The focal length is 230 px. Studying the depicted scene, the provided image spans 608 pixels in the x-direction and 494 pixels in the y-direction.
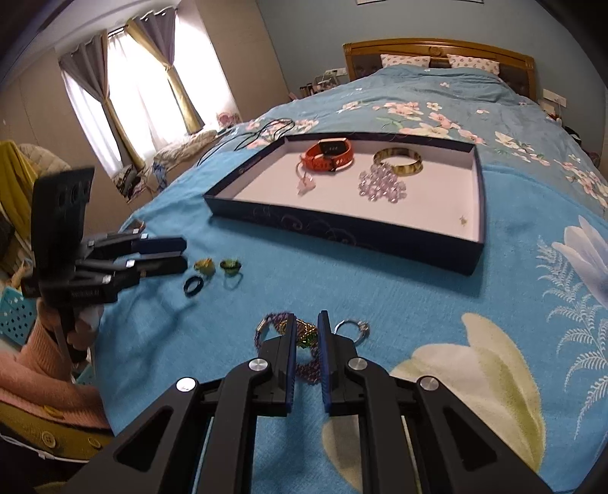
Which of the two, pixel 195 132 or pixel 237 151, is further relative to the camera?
pixel 195 132

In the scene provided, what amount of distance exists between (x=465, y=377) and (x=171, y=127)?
279.4 centimetres

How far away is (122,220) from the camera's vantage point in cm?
153.4

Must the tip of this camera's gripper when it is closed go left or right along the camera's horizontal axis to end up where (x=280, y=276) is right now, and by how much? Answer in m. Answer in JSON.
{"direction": "left", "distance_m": 0.021}

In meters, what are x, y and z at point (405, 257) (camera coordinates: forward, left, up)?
(0.163, -0.075, 0.004)

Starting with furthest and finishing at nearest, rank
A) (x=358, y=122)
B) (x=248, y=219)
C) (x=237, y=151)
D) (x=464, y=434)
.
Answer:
(x=358, y=122) → (x=237, y=151) → (x=248, y=219) → (x=464, y=434)

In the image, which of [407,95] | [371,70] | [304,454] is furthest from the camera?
[371,70]

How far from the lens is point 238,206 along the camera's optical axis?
0.776 ft

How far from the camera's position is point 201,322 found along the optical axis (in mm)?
174

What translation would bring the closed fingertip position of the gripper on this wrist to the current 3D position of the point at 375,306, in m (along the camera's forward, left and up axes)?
(0.017, -0.045, 0.009)

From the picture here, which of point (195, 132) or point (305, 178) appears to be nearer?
point (305, 178)

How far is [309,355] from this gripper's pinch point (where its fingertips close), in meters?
0.021

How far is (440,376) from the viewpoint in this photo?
0.102 metres

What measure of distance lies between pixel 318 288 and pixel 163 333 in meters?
0.144

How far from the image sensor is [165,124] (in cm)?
181.8

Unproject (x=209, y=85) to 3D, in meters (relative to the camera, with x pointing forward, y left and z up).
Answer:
(1.836, 1.036, 1.933)

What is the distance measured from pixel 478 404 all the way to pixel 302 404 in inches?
3.98

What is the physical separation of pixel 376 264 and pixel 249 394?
0.132 meters

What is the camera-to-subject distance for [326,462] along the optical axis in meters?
0.088

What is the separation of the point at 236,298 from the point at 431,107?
2.848 feet

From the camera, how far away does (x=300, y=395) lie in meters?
0.119

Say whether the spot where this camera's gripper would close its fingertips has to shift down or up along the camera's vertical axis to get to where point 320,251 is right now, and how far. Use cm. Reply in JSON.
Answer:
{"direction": "up", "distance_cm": 4.6}

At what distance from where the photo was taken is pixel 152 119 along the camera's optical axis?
1.678 m

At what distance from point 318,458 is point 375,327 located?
0.279ft

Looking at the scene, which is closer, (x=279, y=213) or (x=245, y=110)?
(x=279, y=213)

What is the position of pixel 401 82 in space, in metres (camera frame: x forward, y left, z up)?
(1.078, -0.627, 1.171)

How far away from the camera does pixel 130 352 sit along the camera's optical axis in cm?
16.7
